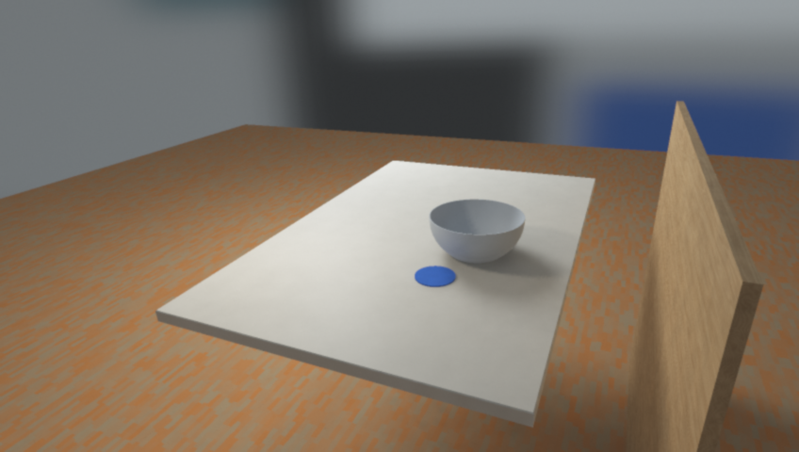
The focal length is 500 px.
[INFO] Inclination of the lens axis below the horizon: 23°
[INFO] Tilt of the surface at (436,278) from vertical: 90°
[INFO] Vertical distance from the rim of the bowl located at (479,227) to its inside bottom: 9.8cm
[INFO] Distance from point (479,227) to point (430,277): 27.7cm
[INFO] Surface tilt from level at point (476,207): 81°
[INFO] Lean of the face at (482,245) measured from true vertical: 12°
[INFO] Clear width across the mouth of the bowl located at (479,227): 23.6cm
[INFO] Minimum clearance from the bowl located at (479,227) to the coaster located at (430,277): 3.8cm
